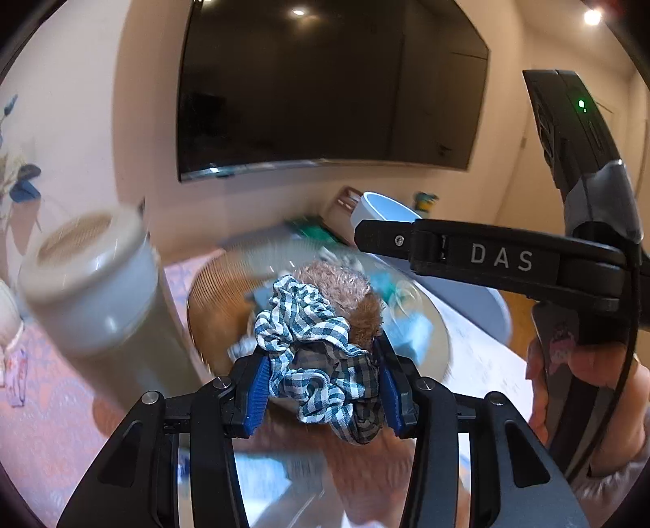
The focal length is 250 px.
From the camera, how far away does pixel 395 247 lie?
12.5cm

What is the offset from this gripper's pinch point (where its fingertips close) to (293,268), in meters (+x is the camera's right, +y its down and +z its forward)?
(-0.042, -0.038, 0.233)

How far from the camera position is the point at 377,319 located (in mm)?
112

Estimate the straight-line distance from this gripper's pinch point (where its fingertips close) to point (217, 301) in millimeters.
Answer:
202

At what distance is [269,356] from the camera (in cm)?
9.7

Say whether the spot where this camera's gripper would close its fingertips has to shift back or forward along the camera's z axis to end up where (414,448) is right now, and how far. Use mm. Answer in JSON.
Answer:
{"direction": "forward", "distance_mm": 57}

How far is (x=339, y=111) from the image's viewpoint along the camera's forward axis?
0.334 meters

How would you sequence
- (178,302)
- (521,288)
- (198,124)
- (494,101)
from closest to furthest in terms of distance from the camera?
1. (521,288)
2. (198,124)
3. (178,302)
4. (494,101)

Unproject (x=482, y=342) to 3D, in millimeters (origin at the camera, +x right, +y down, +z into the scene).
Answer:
(251, 112, 324)

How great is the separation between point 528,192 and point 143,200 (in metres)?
2.542

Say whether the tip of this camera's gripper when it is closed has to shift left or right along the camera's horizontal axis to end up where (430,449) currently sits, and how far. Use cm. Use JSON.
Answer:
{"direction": "right", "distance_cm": 2.8}

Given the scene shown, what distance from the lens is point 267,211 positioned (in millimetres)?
490

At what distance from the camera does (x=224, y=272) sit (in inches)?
11.61

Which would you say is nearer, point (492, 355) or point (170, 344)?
point (170, 344)

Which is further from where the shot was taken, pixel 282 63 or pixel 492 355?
pixel 492 355

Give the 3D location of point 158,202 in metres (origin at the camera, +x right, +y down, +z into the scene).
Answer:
(-0.264, -0.110, 0.328)

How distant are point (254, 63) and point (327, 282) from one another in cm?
28.4

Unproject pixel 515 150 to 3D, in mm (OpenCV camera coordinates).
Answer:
(1679, -1047, 1488)

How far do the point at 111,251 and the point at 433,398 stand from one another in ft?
0.388

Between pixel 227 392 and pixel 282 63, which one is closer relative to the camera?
pixel 227 392

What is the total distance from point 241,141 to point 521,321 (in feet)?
7.362

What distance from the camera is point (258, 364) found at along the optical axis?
90mm

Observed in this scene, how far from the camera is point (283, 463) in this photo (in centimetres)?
12.8

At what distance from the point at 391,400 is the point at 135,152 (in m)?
0.412

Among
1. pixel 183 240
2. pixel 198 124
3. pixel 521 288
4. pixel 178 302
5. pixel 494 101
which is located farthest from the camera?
pixel 494 101

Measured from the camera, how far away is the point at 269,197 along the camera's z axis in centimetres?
47.4

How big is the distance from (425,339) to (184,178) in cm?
33.3
